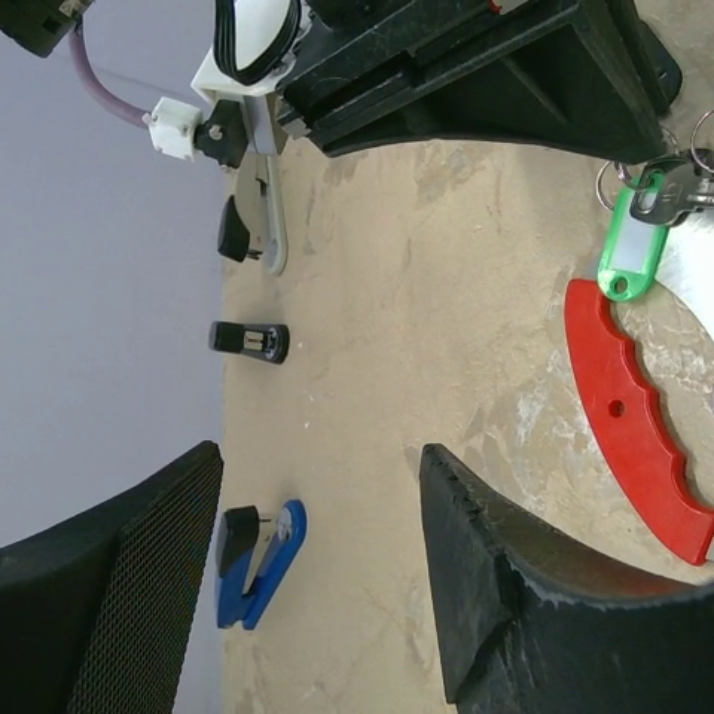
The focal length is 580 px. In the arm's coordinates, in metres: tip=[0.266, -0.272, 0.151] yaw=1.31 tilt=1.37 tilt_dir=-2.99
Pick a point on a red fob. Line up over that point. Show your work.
Red fob: pixel (628, 424)
Going straight down, the gripper lands at: (646, 478)
Offset right in the picture ≈ -0.004 m
Offset up in the picture ≈ 0.020 m
Picture right, in the arm's axes = (cos(yaw), sin(yaw)) = (cos(1.31), sin(1.31)) = (0.258, 0.966)
Picture up, in the arm's axes = (-sin(yaw), cos(yaw)) = (-0.966, 0.258)
Move = offset right · picture right + offset up · picture up = -0.004 · (0.258, 0.966) + 0.020 · (-0.966, 0.258) = (-0.020, 0.001) m
Goal = tip + move = (0.266, -0.272) + (-0.020, 0.001) = (0.246, -0.271) m
Distance to move = √((-0.020)² + 0.001²) = 0.02002 m
Lined up before the move (within 0.02 m)? 0.02002 ≥ 0.02, so no
